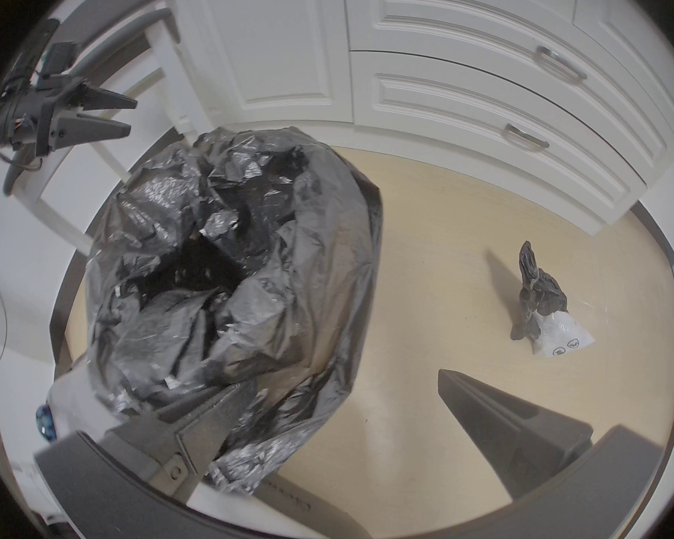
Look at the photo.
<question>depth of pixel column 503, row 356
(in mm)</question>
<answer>Approximately 251 mm.</answer>
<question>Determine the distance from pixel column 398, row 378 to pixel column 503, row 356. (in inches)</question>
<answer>approx 7.6 in</answer>
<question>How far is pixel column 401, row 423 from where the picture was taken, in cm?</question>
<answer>I'd say 23.4 cm.</answer>
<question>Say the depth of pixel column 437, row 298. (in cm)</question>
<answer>Around 31.3 cm.</answer>
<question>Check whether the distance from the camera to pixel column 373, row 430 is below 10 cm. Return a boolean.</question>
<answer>False</answer>
